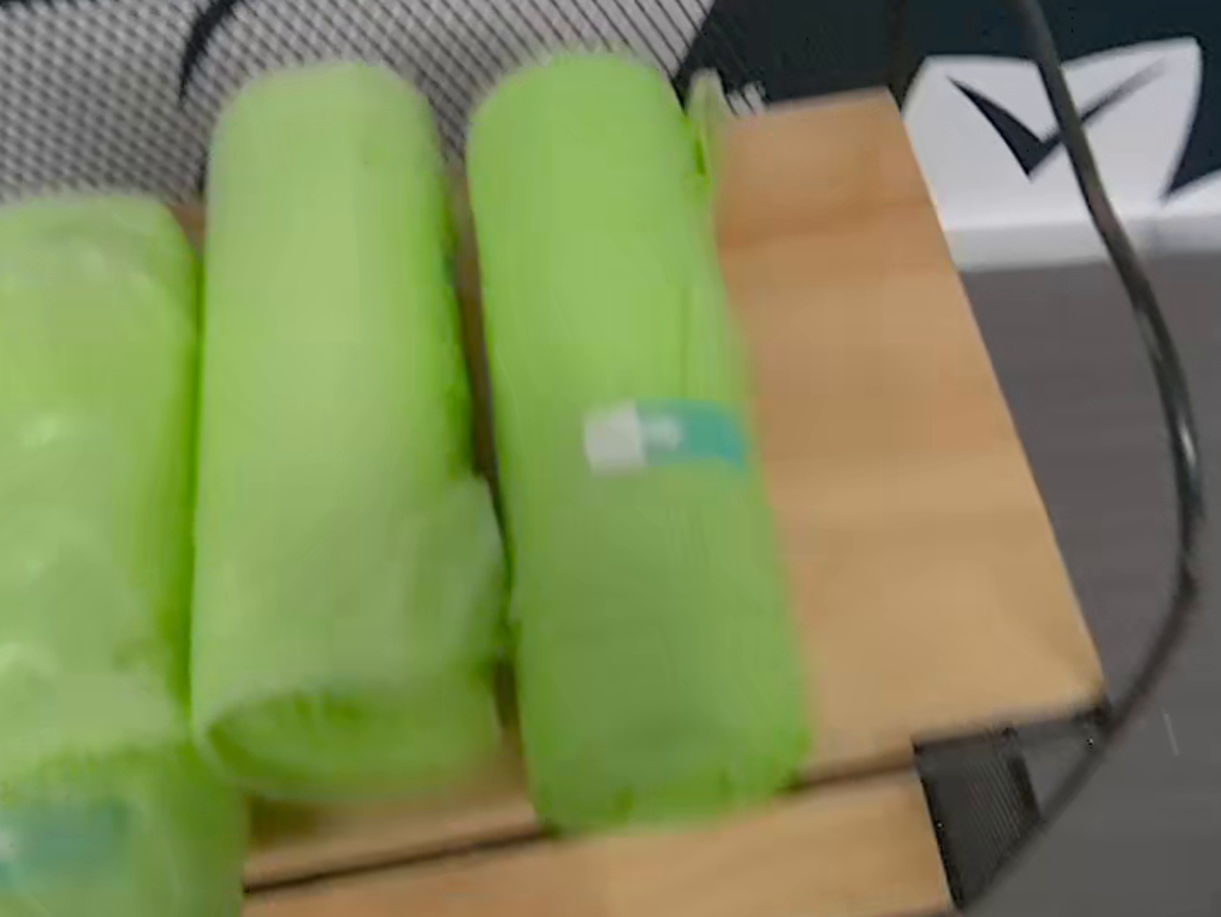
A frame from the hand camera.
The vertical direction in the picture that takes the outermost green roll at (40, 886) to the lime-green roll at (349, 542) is up.
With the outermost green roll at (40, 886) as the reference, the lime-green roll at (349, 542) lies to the right in the picture.
